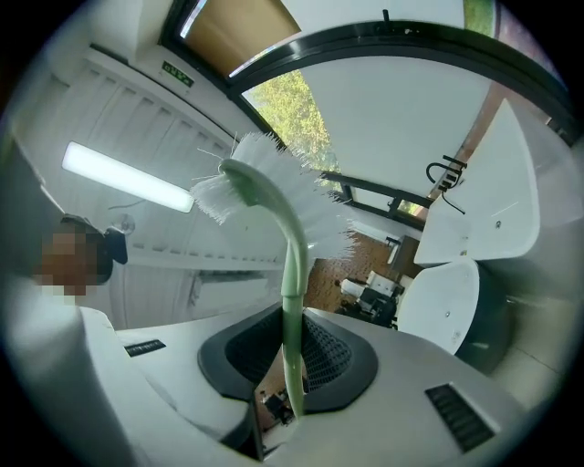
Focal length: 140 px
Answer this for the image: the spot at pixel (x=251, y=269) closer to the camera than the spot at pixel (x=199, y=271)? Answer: nope
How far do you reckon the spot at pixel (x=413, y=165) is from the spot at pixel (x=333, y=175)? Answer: 4.7 ft
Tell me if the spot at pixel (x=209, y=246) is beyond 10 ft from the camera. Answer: nope
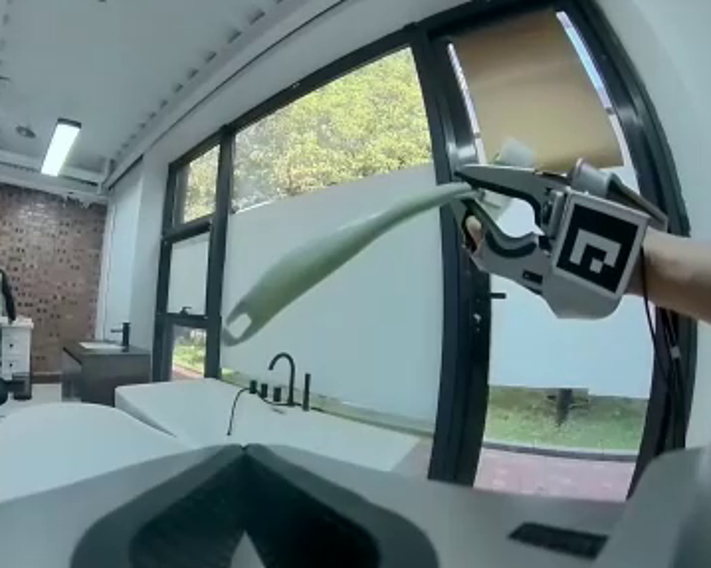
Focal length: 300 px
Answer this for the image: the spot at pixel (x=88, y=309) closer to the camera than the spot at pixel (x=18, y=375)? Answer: nope
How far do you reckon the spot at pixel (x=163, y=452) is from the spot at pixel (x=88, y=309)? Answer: 14.5 ft
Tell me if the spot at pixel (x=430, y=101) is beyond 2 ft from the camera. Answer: yep
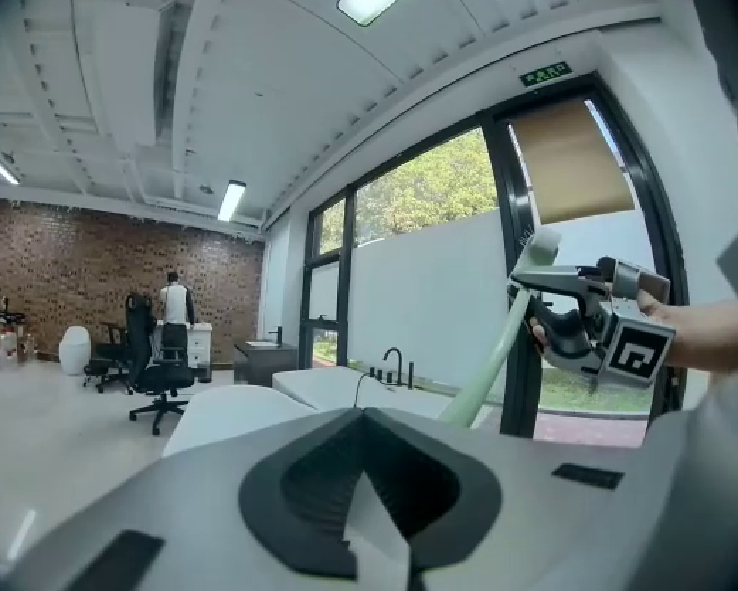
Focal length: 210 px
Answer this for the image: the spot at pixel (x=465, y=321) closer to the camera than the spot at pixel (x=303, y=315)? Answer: yep
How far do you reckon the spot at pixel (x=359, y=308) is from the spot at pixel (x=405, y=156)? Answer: 6.5 ft
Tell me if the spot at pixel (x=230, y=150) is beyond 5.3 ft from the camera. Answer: yep
